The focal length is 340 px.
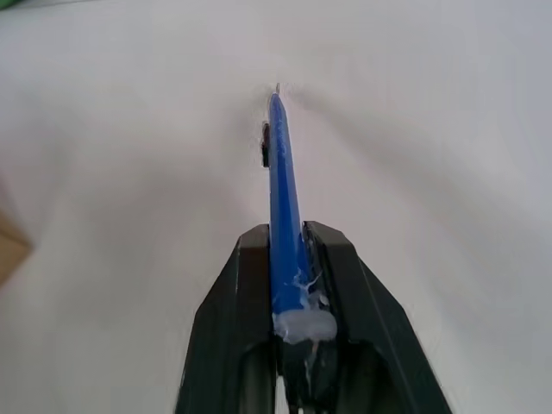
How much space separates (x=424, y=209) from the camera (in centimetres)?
14.2

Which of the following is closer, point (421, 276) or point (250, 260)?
point (250, 260)

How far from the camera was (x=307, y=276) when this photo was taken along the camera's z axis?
68 mm

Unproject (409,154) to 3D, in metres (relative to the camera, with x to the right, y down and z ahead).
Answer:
(0.064, -0.024, 0.155)

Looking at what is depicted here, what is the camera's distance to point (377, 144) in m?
0.161

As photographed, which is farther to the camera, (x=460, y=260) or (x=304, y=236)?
(x=460, y=260)

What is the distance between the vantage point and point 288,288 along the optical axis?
65 mm

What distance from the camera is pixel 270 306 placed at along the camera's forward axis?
0.206ft

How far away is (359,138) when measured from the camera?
164 millimetres

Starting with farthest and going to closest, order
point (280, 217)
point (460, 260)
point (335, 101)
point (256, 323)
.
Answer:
point (335, 101), point (460, 260), point (280, 217), point (256, 323)

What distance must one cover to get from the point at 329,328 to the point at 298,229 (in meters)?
0.025

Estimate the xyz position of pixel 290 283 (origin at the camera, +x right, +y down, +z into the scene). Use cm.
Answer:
(0.4, 1.5, 6.6)

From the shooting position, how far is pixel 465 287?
0.123 metres

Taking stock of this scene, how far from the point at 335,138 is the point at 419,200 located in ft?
0.164

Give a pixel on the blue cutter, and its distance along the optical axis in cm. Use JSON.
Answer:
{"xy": [283, 198], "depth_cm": 8.4}

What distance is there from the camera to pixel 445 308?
12.0 cm
